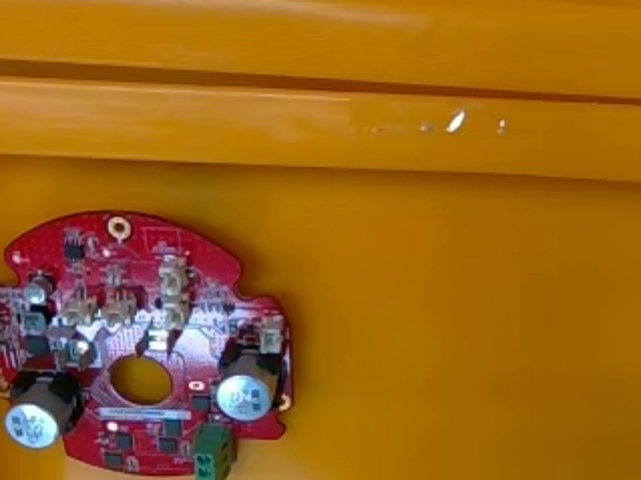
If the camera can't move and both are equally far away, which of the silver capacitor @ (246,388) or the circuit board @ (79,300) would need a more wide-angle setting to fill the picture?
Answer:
the circuit board
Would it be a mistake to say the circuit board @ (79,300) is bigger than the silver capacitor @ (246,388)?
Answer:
no
